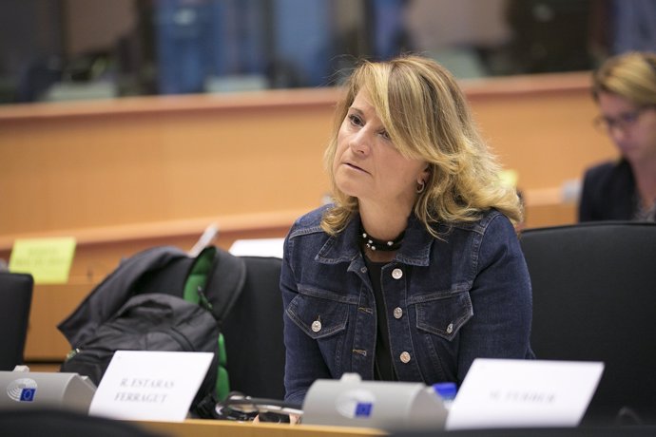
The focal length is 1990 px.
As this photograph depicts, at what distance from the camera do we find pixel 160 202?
10.3m

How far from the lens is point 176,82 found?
36.6ft

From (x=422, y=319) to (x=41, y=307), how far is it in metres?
2.21

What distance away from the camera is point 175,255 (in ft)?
18.4

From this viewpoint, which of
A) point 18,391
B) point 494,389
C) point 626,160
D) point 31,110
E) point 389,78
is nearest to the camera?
point 494,389

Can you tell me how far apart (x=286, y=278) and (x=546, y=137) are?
23.1 feet

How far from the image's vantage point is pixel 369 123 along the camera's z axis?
4.50 m

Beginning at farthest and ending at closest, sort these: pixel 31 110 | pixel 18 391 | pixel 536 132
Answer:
1. pixel 536 132
2. pixel 31 110
3. pixel 18 391

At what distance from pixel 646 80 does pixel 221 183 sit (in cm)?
390

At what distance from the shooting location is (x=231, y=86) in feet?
36.6

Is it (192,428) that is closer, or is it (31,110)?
(192,428)

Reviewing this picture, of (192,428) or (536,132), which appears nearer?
(192,428)

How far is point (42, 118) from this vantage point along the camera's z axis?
9.87m

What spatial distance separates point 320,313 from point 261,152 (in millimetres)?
6154

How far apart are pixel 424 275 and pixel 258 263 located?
105cm

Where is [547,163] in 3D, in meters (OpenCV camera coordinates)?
(1.29, -0.32, 11.72)

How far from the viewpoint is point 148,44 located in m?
11.2

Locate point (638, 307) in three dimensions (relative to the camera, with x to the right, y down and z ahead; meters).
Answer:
(0.78, 0.22, 5.03)

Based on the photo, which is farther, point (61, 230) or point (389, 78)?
point (61, 230)

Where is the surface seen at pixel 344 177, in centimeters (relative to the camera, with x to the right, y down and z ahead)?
(4, -9, 447)

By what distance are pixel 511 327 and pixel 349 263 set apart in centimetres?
48

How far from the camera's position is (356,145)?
14.7ft

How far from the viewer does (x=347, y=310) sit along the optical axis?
458 cm
